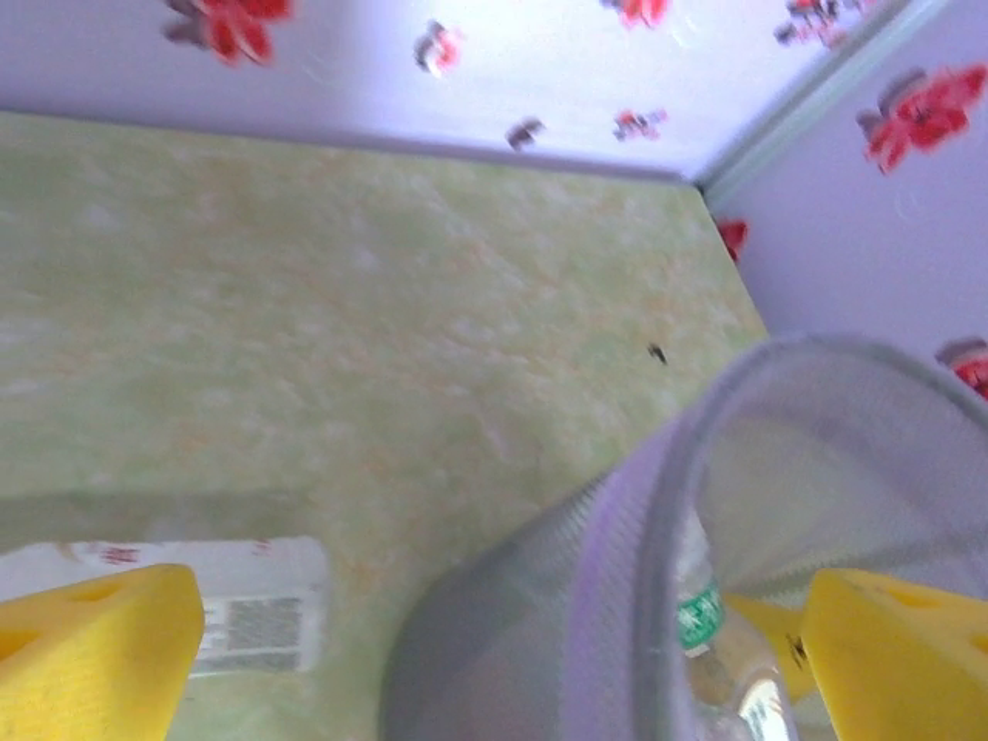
gripper has to go right for the white label at (763, 713)? Write 1 for yes and 0 for no.
Answer: 1
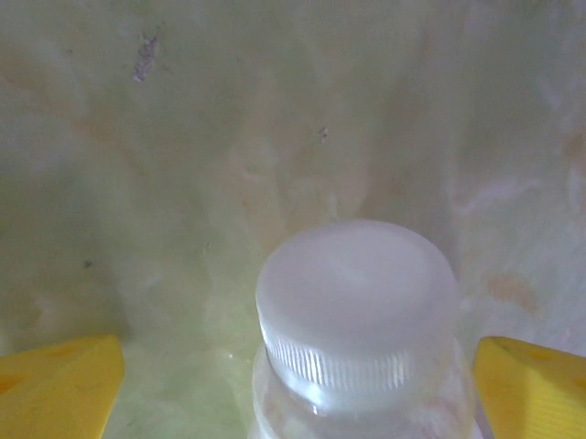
gripper has to go right for the white cap? Write 1 for yes and 0 for no.
Answer: 1
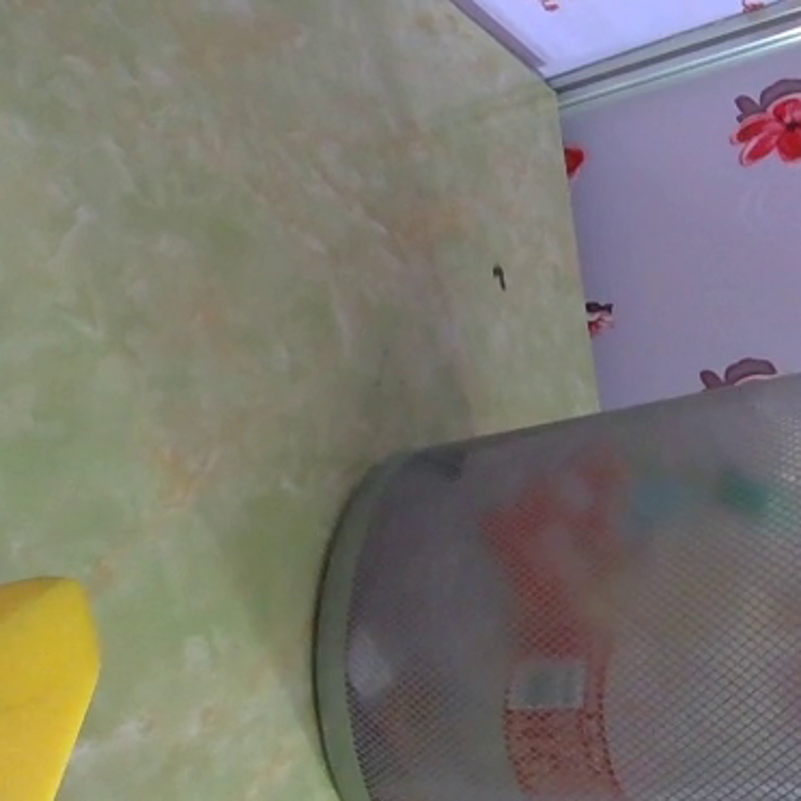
gripper has to go right for the bin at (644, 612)? Write 1 for yes and 0 for no.
Answer: 1
